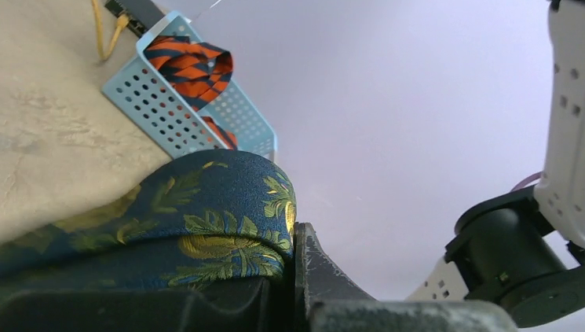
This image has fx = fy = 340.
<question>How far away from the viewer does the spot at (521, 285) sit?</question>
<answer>Measured from the camera, the spot at (521, 285) is 0.225 m away.</answer>
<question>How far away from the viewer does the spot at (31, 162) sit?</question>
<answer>Measured from the camera, the spot at (31, 162) is 0.325 m away.</answer>
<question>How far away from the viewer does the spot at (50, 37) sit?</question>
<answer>Measured from the camera, the spot at (50, 37) is 0.419 m away.</answer>
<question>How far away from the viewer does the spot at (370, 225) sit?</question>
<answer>Measured from the camera, the spot at (370, 225) is 0.717 m away.</answer>
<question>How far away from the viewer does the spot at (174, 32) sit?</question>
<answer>Measured from the camera, the spot at (174, 32) is 0.584 m away.</answer>
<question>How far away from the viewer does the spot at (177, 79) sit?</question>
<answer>Measured from the camera, the spot at (177, 79) is 0.492 m away.</answer>
